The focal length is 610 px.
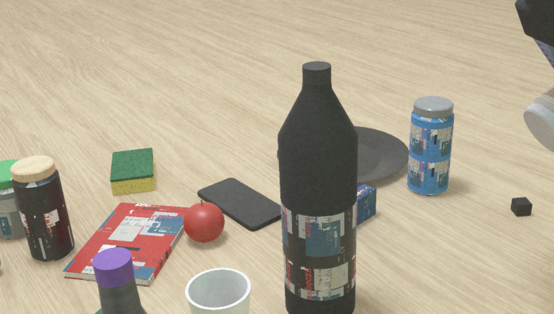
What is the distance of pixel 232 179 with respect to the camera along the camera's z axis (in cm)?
105.6

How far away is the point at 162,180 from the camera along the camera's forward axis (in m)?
1.08

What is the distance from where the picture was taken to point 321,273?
2.279ft

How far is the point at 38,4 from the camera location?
249.7cm

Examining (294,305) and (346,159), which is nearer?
(346,159)

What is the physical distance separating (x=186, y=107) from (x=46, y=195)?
1.967 ft

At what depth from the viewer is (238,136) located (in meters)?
1.24

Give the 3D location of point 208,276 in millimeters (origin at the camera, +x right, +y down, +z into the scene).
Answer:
(-76, 132, 675)

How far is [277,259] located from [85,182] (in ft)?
1.40

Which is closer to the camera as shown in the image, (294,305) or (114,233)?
(294,305)

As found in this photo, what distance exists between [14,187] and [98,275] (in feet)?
1.37

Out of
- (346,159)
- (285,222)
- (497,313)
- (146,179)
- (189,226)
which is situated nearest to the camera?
(346,159)

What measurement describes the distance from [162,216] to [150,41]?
109.2 cm

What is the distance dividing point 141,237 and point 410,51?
1.07 m

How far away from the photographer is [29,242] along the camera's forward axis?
86.2 centimetres

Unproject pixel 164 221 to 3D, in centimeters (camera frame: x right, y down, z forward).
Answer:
(-17.3, 9.9, 93.6)

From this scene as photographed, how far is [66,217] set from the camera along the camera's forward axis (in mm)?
870

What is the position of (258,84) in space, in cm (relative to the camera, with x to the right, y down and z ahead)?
(-4.6, -17.9, 151.2)

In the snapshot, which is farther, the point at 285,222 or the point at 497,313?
the point at 497,313

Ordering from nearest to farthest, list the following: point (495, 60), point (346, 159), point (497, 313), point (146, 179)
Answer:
point (346, 159), point (497, 313), point (146, 179), point (495, 60)

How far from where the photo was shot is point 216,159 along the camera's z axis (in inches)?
45.10

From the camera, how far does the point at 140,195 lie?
1035 millimetres

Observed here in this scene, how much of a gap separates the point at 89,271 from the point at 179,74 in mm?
862
